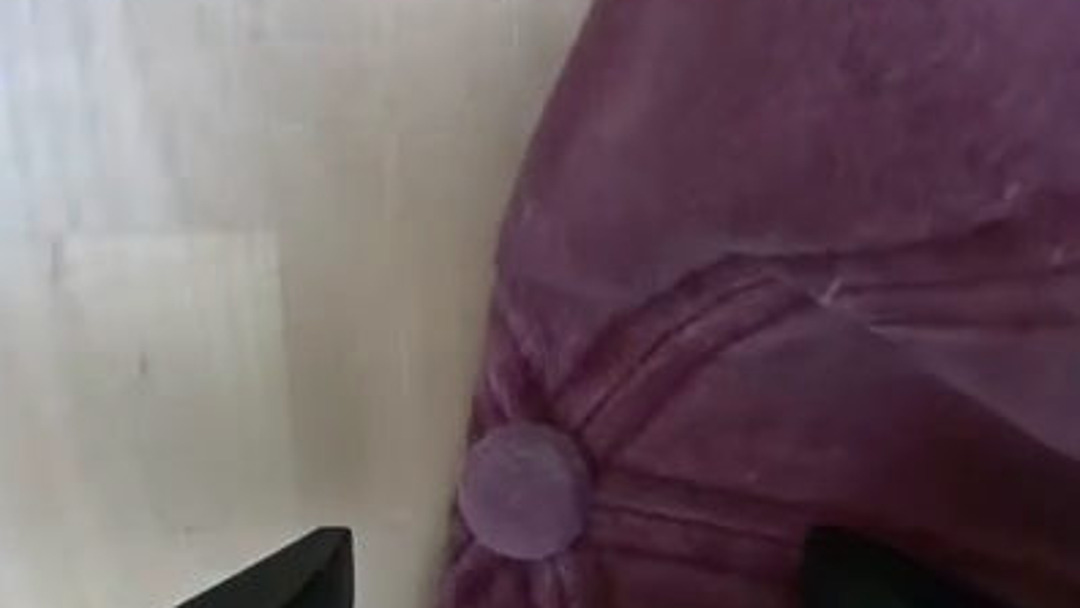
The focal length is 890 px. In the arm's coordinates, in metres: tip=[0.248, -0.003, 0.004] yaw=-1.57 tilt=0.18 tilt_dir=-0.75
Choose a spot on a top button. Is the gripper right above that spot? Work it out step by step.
Top button: pixel (527, 475)
Going straight down, the gripper lands at: (587, 567)
Offset right in the image ≈ -0.007 m
Offset up in the image ≈ 0.011 m
Image right, in the arm's axes = (cos(yaw), sin(yaw)) = (cos(-1.57), sin(-1.57)) = (0.001, -1.000)
Image up, in the arm's axes = (-sin(yaw), cos(yaw)) = (1.000, 0.001)
Move = offset right * image right + offset up * image up = -0.007 * (0.001, -1.000) + 0.011 * (1.000, 0.001) = (0.011, 0.007) m
New position = tip + move = (0.248, -0.003) + (0.011, 0.007) = (0.259, 0.004) m
Length of the move = sqrt(0.011^2 + 0.007^2) = 0.013 m
Lined up (within 0.02 m)? 0.013 < 0.02, so yes
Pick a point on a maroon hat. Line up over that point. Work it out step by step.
Maroon hat: pixel (931, 293)
Going straight down, the gripper lands at: (587, 567)
Offset right in the image ≈ 0.036 m
Offset up in the image ≈ 0.034 m
Image right, in the arm's axes = (cos(yaw), sin(yaw)) = (cos(-1.57), sin(-1.57)) = (0.001, -1.000)
Image up, in the arm's axes = (-sin(yaw), cos(yaw)) = (1.000, 0.001)
Move = offset right * image right + offset up * image up = 0.036 * (0.001, -1.000) + 0.034 * (1.000, 0.001) = (0.034, -0.036) m
New position = tip + move = (0.248, -0.003) + (0.034, -0.036) = (0.282, -0.039) m
Length of the move = sqrt(0.034^2 + (-0.036)^2) = 0.050 m
Lined up to begin with (within 0.02 m)? 0.050 >= 0.02, so no
